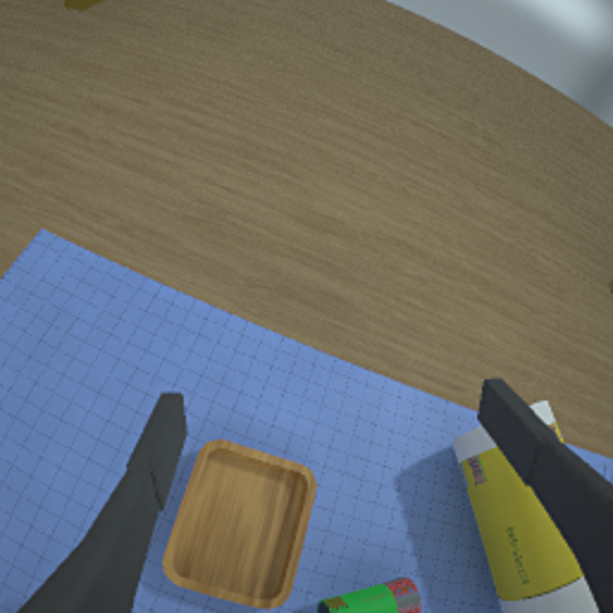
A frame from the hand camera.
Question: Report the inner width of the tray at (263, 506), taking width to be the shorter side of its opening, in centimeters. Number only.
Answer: 5.7

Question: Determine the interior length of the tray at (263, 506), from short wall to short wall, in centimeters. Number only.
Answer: 7.3

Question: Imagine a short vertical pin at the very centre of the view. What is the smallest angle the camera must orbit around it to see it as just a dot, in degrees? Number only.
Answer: 36

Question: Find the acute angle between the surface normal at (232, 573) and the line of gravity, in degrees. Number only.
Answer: 1

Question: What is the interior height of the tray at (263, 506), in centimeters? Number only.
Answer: 1.0

